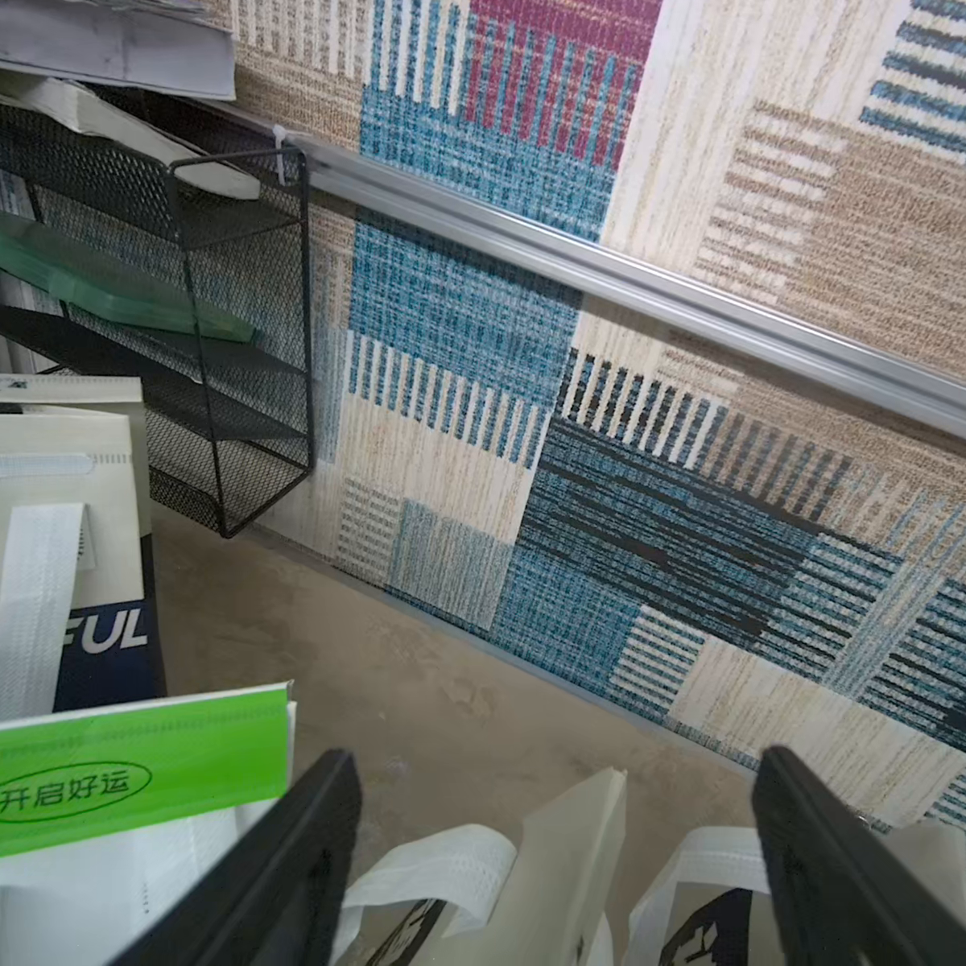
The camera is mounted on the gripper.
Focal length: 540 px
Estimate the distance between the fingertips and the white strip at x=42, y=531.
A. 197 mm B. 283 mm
B. 283 mm
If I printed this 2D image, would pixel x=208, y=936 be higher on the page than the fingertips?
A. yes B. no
B. no
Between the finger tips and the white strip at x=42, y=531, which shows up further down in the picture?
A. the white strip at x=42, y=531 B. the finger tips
B. the finger tips
